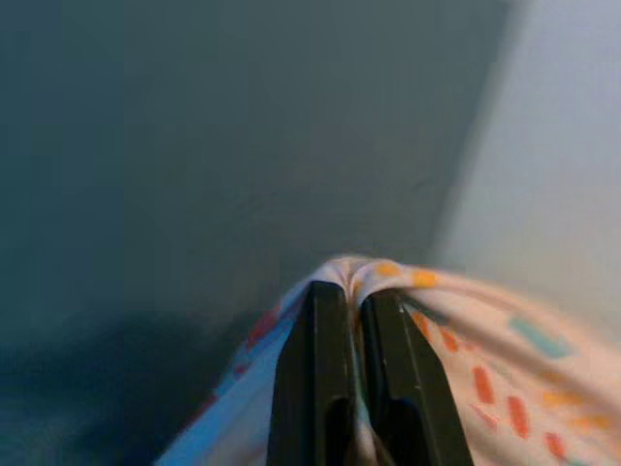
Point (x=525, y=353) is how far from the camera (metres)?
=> 0.107 metres
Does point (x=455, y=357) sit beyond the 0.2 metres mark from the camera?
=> no
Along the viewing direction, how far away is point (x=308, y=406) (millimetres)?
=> 67 millimetres
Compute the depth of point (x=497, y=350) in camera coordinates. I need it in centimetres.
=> 10.6 centimetres
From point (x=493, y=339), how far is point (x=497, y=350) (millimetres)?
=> 3 millimetres
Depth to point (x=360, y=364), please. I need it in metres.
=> 0.082 metres
